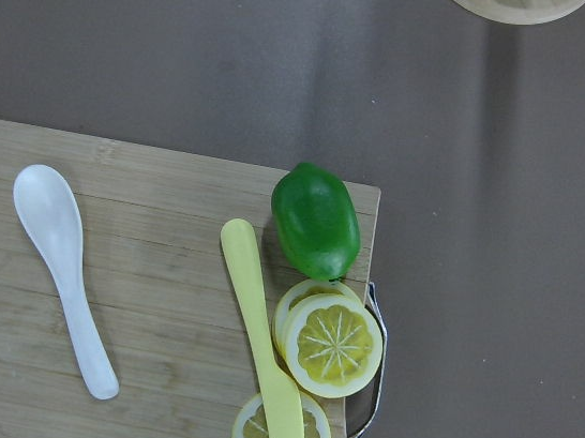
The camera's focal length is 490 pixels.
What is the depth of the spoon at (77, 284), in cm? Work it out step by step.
Actual size ≈ 14.9 cm
Opposite edges: (30, 166), (118, 388)
Size in pixels = √((118 - 30)² + (388 - 166)²) = 239 px
Distance = focal length × actual size / size in pixels = 490 × 14.9 / 239 = 30.5 cm
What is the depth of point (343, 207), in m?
0.288
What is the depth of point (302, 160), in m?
0.349
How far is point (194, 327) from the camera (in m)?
0.314
